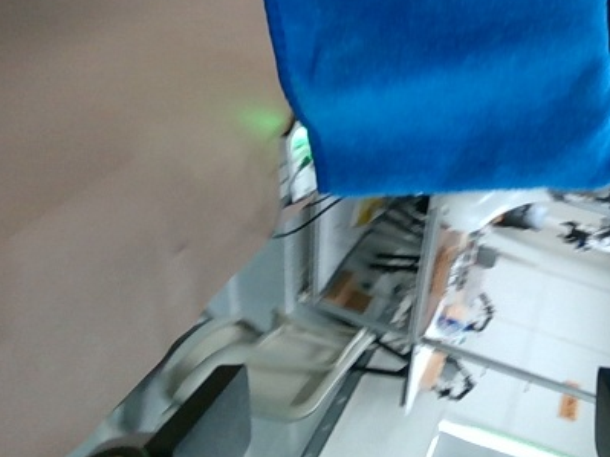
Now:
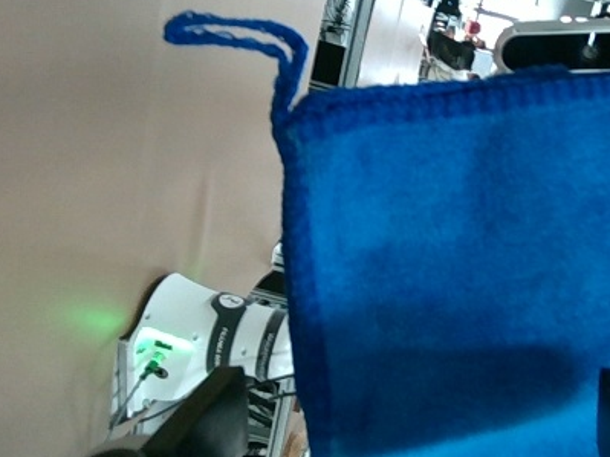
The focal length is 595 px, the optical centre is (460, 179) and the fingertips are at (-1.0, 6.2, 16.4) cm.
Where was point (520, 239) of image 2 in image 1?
out of view
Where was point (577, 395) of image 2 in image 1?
[463, 63]
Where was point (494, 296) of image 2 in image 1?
out of view
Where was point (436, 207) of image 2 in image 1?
out of view
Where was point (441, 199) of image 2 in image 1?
out of view
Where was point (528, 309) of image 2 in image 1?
out of view
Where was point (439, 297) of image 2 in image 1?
out of view
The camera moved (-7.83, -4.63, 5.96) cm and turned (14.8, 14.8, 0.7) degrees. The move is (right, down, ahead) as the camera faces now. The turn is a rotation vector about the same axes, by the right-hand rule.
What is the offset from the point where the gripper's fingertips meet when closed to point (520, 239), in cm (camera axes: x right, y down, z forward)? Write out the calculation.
Same point in image 1: out of view, so can't triangulate
Depth ≈ 15.0 cm
Right of the camera = (x - centre x) * depth / focal length = (520 - 460) * 15.0 / 595 = 1.5 cm
Down from the camera = (y - centre y) * depth / focal length = (239 - 179) * 15.0 / 595 = 1.5 cm
From the fingertips = (right, down, depth) - fingertips = (1.5, 1.5, 15.0) - (-1.0, 6.2, 16.4) = (2.5, -4.7, -1.4) cm
Between the fingers? no
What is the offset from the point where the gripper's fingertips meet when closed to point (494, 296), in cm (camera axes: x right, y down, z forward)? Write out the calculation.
Same point in image 1: out of view, so can't triangulate
Depth ≈ 15.0 cm
Right of the camera = (x - centre x) * depth / focal length = (494 - 460) * 15.0 / 595 = 0.9 cm
Down from the camera = (y - centre y) * depth / focal length = (296 - 179) * 15.0 / 595 = 2.9 cm
From the fingertips = (right, down, depth) - fingertips = (0.9, 2.9, 15.0) - (-1.0, 6.2, 16.4) = (1.9, -3.3, -1.4) cm
Between the fingers? no
